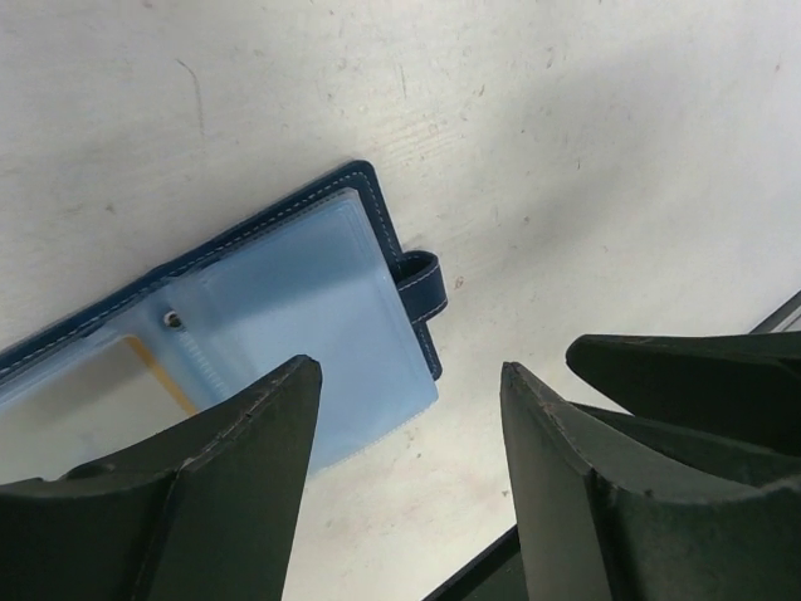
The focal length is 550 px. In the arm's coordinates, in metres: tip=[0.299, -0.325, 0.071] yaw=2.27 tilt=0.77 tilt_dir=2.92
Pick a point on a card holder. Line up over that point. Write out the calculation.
Card holder: at (304, 286)
Where the gripper would land: (323, 307)
Offset right in the image ≈ -0.005 m
Offset up in the image ≈ 0.009 m
Image right, in the arm's axes = (cos(yaw), sin(yaw)) = (cos(2.27), sin(2.27)) = (-0.644, 0.765)
Image up, in the arm's axes = (-sin(yaw), cos(yaw)) = (-0.765, -0.644)
Move = offset right · image right + offset up · image up = -0.005 · (-0.644, 0.765) + 0.009 · (-0.765, -0.644) = (-0.004, -0.010) m
Target = tip + move = (0.299, -0.325) + (-0.004, -0.010) = (0.295, -0.335) m
Length of the move = √((-0.004)² + (-0.010)²) = 0.011 m
Already lined up (within 0.02 m)? 0.011 < 0.02, so yes
